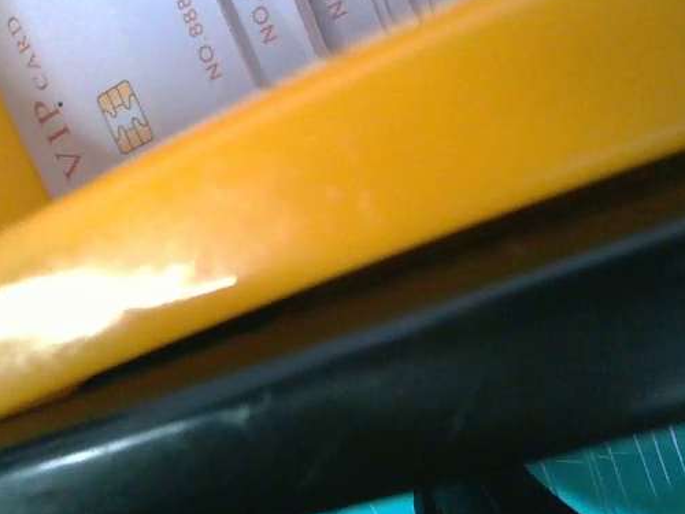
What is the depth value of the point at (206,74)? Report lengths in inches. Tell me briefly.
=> The depth is 3.3 inches.
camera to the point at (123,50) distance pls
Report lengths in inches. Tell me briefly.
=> It's 3.4 inches away.
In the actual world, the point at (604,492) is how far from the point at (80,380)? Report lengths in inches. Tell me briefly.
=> Around 3.6 inches, point to point.
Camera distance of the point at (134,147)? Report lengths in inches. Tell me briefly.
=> Maybe 3.7 inches.
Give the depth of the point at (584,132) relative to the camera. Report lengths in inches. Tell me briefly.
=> The camera is 0.9 inches from the point at (584,132).
